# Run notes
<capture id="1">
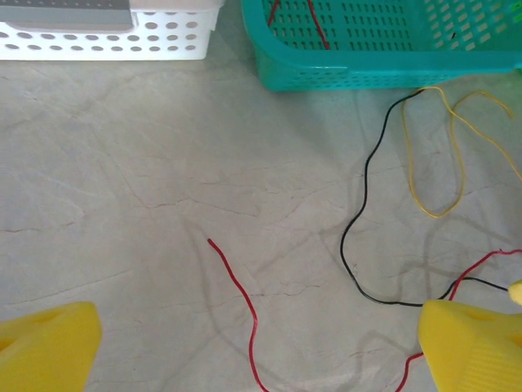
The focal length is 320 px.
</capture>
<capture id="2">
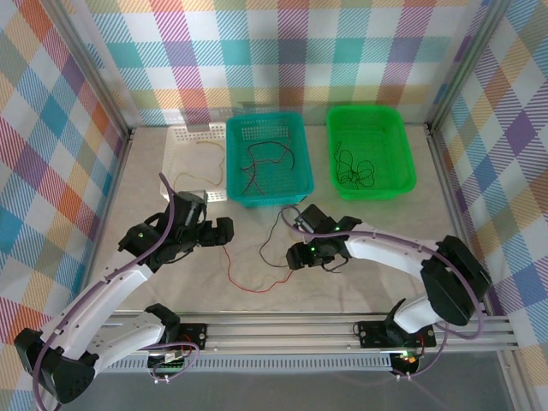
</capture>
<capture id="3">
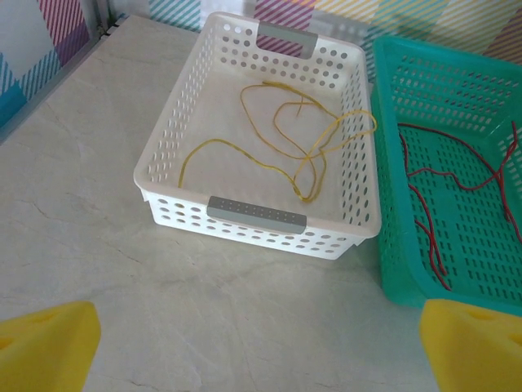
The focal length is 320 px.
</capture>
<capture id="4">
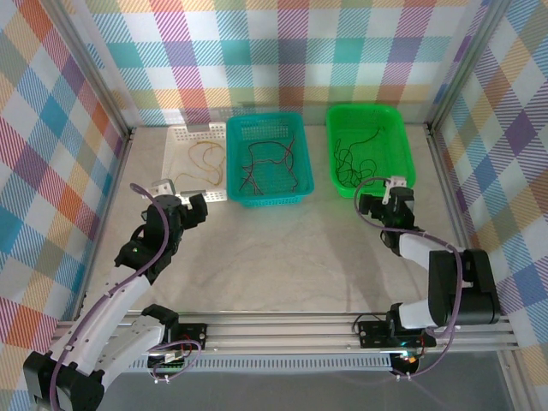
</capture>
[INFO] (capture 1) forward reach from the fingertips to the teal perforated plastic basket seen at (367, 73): 156 millimeters.
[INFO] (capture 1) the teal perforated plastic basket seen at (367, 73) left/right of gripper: Right.
